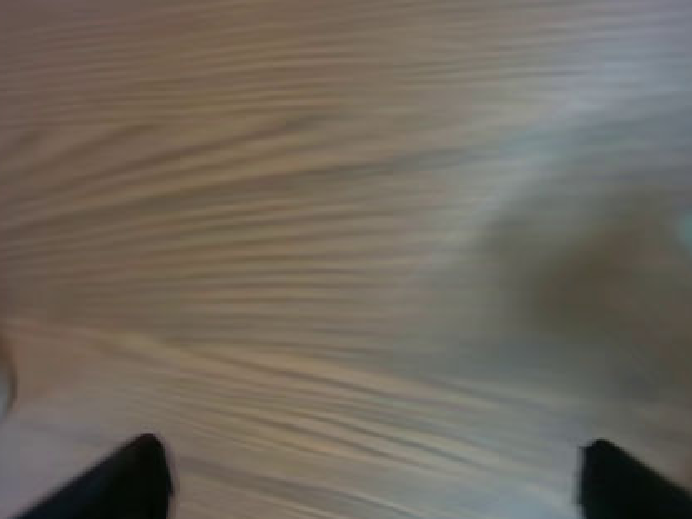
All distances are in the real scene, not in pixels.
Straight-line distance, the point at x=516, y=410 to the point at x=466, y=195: 10 cm.
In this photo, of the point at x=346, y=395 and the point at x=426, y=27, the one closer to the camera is the point at x=426, y=27.
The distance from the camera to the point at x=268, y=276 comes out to 28 cm.
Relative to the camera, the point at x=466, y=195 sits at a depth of 23 cm.
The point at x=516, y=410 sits 23 cm from the camera.
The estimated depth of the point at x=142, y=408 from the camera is 33 cm.
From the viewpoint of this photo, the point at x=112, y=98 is 30 cm away.
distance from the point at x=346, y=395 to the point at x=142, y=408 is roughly 14 cm
